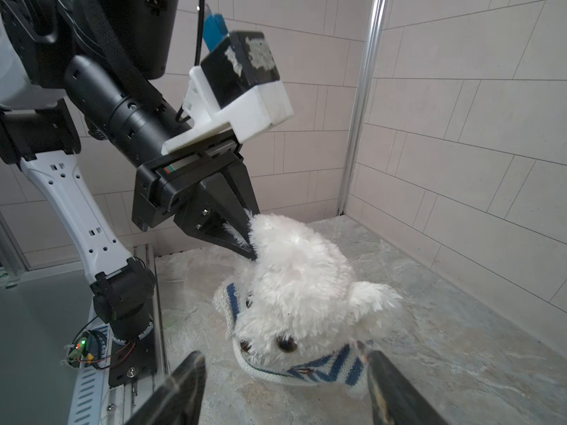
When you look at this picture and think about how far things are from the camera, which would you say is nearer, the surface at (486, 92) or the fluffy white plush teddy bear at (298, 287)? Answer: fluffy white plush teddy bear at (298, 287)
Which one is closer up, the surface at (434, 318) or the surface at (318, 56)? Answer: surface at (434, 318)
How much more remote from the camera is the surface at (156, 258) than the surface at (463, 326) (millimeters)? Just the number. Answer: 140
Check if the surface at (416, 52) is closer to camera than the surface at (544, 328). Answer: no
